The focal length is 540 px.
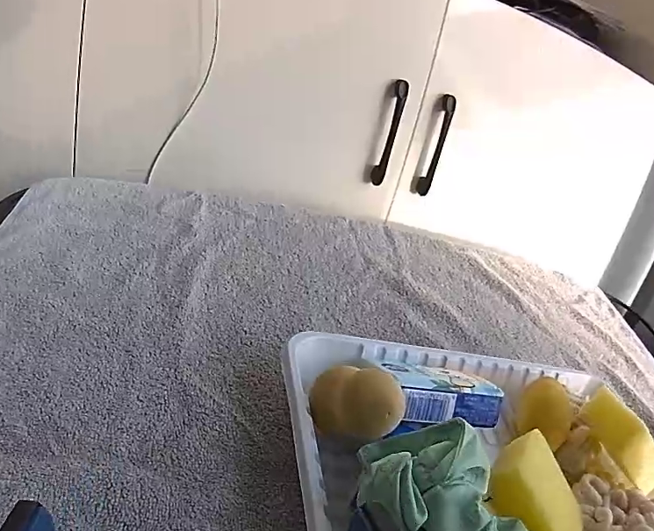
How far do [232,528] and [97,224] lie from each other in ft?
0.995

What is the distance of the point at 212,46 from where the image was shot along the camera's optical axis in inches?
21.25

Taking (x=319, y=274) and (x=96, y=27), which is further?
(x=96, y=27)

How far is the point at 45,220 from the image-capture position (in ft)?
1.371

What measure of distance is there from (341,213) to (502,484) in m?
0.460

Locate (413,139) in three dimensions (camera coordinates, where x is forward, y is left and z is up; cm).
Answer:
(63.3, -10.7, 15.1)

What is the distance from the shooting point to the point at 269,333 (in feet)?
1.185

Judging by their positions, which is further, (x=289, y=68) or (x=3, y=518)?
(x=289, y=68)

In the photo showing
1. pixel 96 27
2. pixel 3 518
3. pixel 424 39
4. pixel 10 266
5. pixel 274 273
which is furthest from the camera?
pixel 424 39

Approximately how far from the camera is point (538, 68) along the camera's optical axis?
2.001ft

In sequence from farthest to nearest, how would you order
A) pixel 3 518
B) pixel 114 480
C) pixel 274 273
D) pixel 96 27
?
pixel 96 27 > pixel 274 273 > pixel 114 480 > pixel 3 518

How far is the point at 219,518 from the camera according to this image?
224 mm

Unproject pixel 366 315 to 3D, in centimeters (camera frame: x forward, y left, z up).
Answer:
(41.7, -3.1, -3.7)

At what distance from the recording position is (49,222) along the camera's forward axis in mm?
417

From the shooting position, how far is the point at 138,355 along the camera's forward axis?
30.4cm

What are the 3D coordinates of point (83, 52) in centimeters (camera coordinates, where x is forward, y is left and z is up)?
(51.3, 24.3, 24.2)

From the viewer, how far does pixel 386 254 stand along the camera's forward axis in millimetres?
524

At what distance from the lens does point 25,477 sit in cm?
20.2

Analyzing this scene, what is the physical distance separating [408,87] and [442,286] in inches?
9.27

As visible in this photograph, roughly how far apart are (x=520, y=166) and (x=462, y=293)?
0.859ft

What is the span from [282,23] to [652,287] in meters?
0.641

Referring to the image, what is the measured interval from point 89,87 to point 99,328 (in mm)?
342

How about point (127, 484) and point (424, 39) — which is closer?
point (127, 484)
